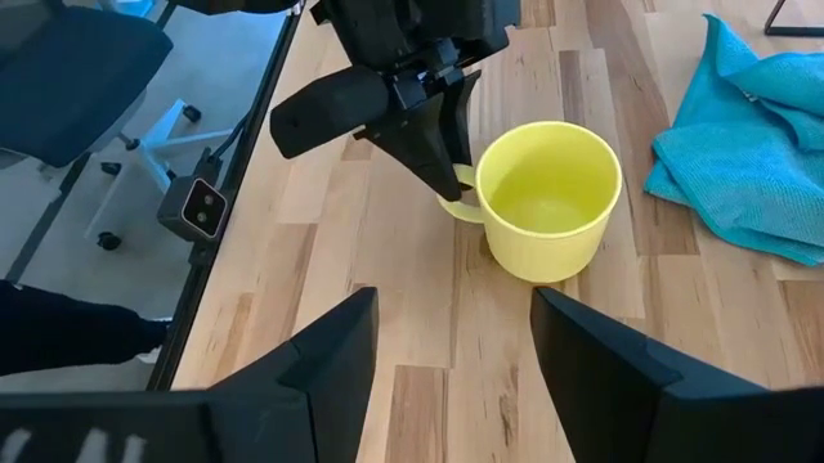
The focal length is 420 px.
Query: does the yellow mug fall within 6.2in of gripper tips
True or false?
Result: False
